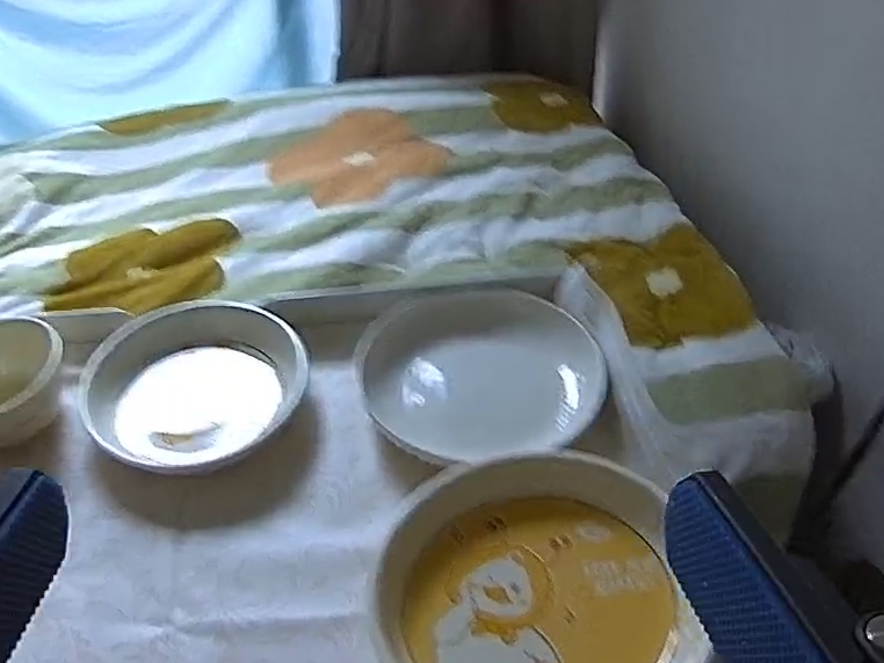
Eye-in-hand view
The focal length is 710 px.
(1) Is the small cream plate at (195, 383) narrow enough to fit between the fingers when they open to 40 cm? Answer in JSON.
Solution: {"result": true}
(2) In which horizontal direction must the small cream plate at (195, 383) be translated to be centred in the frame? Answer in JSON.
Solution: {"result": "right"}
